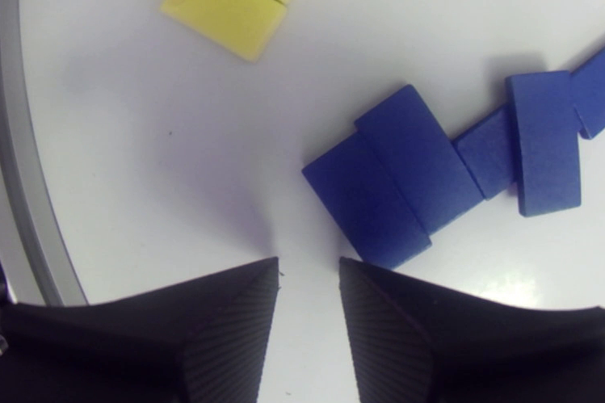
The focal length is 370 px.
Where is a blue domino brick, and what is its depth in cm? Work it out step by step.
Position in the image: (347, 176)
Endpoints: (330, 150), (405, 260)
Size in pixels = √((405 − 330)² + (260 − 150)²) = 133 px
Physical size ≈ 4.1 cm
Depth = focal length × physical size / size in pixels = 370 × 4.1 / 133 = 11.4 cm
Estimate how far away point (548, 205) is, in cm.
9.6
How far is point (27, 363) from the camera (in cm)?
4.4
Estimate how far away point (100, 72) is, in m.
0.127
